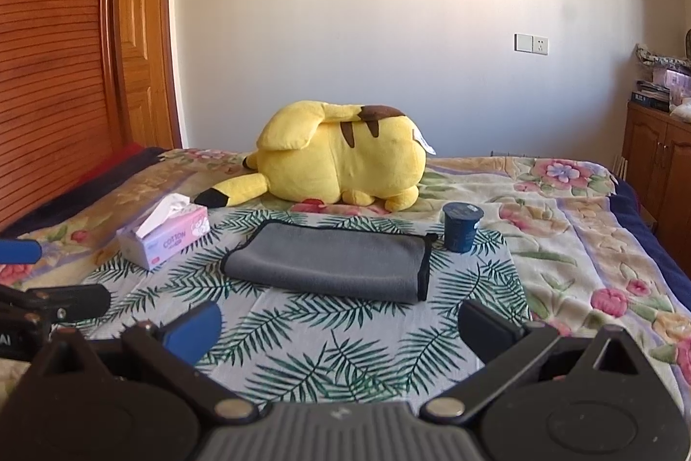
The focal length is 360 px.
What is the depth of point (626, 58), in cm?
124.3
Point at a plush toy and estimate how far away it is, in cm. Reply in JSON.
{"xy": [327, 153], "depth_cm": 77.1}
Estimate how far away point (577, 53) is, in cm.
133.2
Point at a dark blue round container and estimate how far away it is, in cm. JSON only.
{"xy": [462, 216], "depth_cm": 54.5}
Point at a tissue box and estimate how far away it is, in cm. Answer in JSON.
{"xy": [149, 251], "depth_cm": 51.3}
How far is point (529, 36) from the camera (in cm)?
137.5
